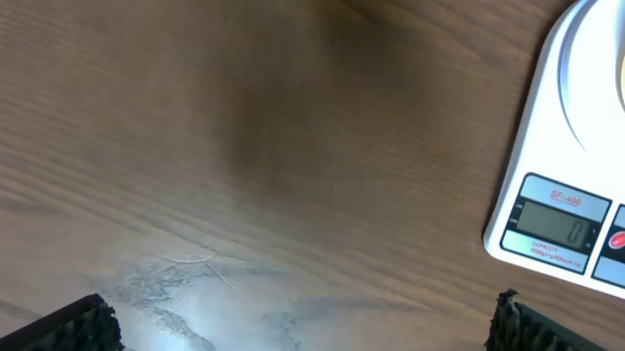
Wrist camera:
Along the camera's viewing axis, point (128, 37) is 25cm out.
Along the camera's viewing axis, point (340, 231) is 26cm out.
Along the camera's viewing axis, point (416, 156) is 27cm out.
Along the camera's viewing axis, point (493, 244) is 26cm out.
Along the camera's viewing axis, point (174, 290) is 25cm out.
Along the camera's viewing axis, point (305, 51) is 27cm out.
